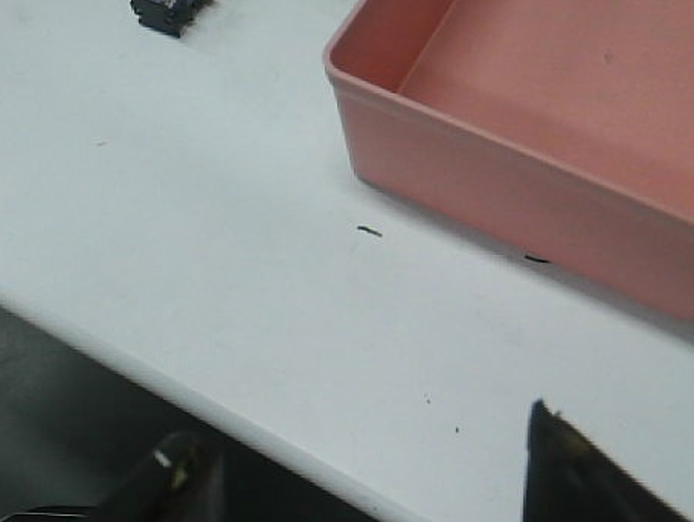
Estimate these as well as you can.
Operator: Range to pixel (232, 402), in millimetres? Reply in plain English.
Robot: The distance from the camera to pixel (232, 402) is 397 millimetres.
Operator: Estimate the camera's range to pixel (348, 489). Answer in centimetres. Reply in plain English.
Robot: The camera sees pixel (348, 489) at a depth of 37.8 centimetres.
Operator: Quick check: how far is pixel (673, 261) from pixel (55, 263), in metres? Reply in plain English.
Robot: A string stretched from pixel (673, 261) to pixel (55, 263) would measure 0.332 metres.
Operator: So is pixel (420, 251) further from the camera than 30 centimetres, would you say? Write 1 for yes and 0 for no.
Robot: 1
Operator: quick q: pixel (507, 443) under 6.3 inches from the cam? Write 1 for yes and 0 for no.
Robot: 0
